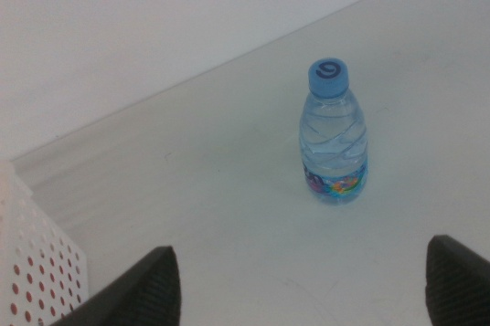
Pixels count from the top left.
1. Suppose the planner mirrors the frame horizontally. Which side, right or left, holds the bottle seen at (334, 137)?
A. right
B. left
B.
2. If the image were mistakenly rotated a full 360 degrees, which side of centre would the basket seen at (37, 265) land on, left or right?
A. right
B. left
B.
